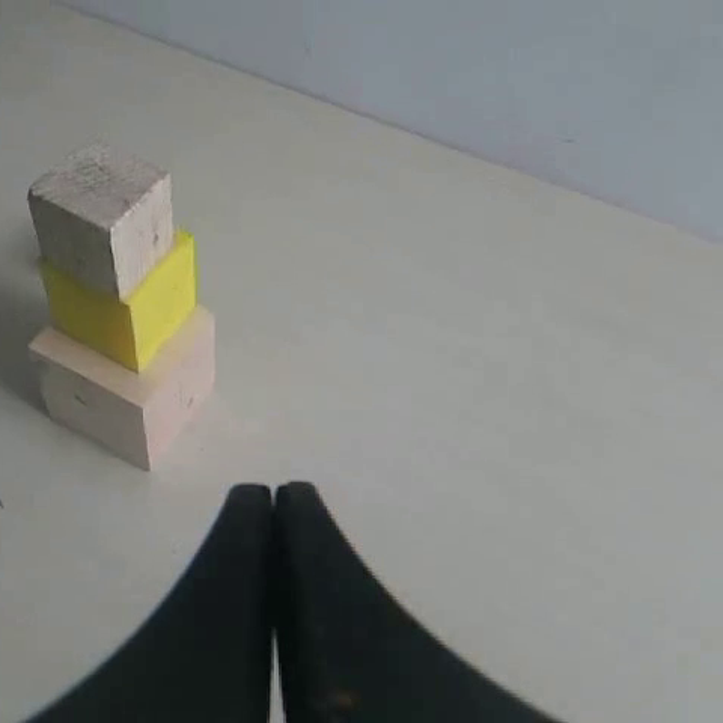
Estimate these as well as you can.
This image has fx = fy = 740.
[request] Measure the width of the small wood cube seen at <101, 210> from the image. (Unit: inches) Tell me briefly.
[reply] Around 2.9in, I'd say.
